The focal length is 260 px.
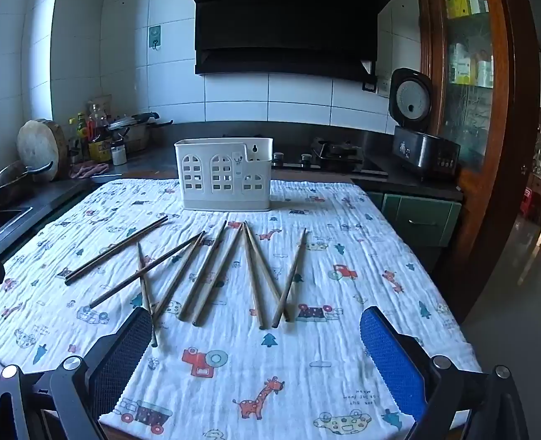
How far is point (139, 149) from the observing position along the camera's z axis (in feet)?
3.767

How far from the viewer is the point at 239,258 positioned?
37.6 cm

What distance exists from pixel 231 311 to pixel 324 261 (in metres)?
0.165

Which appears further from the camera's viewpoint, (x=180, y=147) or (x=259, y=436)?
(x=180, y=147)

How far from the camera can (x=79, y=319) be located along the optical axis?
0.777ft

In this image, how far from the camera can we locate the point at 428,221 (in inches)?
34.98

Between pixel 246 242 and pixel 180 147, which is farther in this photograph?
pixel 180 147

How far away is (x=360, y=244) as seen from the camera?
16.80 inches

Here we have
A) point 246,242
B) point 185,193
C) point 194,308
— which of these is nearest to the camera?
point 194,308

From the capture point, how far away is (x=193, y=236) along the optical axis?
16.87 inches

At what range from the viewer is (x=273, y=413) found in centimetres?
17.4

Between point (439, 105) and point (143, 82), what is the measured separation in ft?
5.174

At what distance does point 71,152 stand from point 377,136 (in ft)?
4.978

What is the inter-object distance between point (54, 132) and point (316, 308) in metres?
1.090

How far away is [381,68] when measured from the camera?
43.88 inches

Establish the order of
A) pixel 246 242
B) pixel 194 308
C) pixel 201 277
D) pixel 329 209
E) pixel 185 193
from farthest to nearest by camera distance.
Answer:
pixel 329 209
pixel 185 193
pixel 246 242
pixel 201 277
pixel 194 308

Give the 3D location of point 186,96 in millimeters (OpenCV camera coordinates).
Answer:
(-435, -662, 1203)

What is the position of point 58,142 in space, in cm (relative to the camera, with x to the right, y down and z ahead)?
(-82.9, -33.0, 72.4)

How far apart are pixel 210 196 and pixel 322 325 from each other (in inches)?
13.74

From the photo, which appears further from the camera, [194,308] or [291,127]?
[291,127]

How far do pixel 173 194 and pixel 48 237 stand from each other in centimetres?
32.9

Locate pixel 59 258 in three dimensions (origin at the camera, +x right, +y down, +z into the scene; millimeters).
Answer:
(-376, 62, 342)

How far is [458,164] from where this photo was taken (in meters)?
0.918
